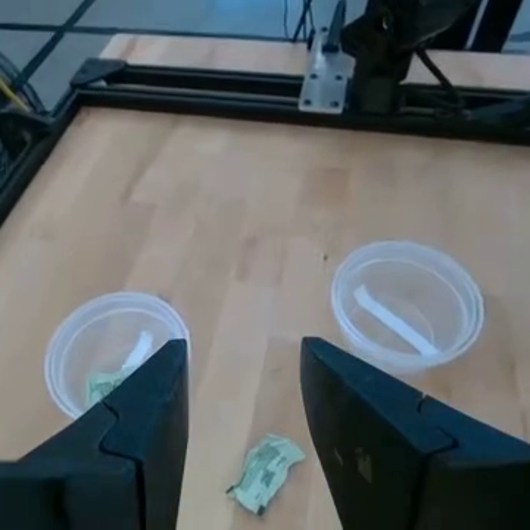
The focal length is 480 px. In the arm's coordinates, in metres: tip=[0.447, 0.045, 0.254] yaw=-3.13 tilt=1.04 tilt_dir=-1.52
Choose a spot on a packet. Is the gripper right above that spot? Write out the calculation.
Packet: at (265, 471)
Where the gripper would land: below the picture
Offset right in the picture ≈ 0.020 m
Offset up in the picture ≈ 0.048 m
Picture right, in the arm's axes = (cos(yaw), sin(yaw)) = (cos(-3.13), sin(-3.13)) = (-1.000, -0.012)
Picture up, in the arm's axes = (-sin(yaw), cos(yaw)) = (0.012, -1.000)
Move = offset right · picture right + offset up · picture up = 0.020 · (-1.000, -0.012) + 0.048 · (0.012, -1.000) = (-0.019, -0.048) m
Goal = tip + move = (0.447, 0.045) + (-0.019, -0.048) = (0.428, -0.003) m
Distance to move = √((-0.019)² + (-0.048)²) = 0.052 m
Lined up (within 0.02 m)? 0.052 ≥ 0.02, so no
